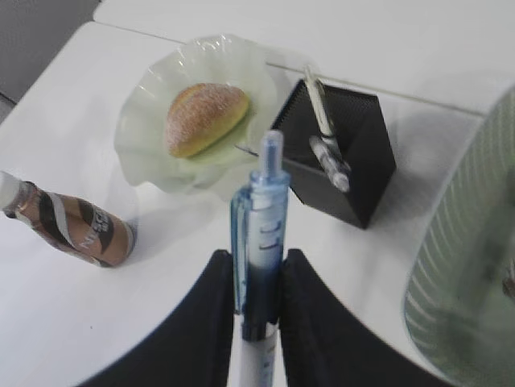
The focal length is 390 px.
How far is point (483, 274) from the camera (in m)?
0.307
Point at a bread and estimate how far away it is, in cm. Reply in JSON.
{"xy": [204, 112], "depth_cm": 44.4}
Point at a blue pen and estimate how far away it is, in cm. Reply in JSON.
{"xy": [260, 203], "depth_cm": 10.0}
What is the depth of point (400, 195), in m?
0.369
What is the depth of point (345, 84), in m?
0.457
